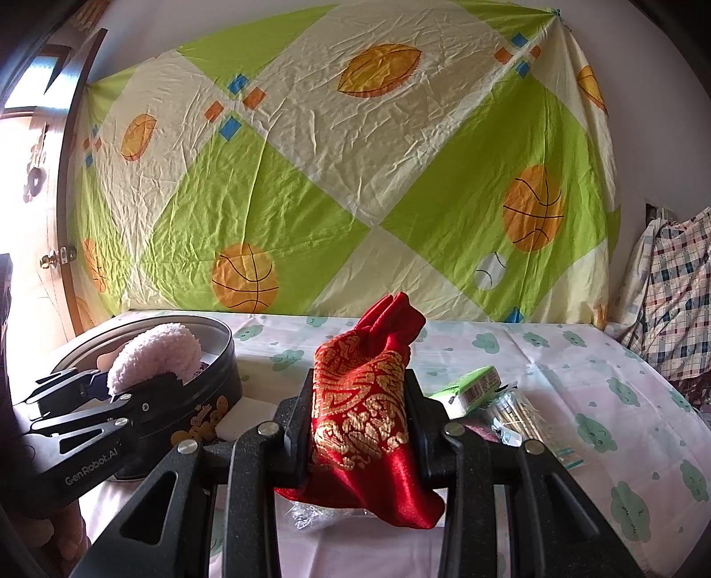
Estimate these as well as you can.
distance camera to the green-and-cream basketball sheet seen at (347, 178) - 41.0 centimeters.
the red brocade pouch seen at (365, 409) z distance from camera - 8.6 centimeters.
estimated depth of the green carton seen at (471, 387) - 22.0 centimeters.
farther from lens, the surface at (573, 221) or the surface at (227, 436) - The surface at (573, 221).
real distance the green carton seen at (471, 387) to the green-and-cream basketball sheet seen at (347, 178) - 35.7 centimeters.
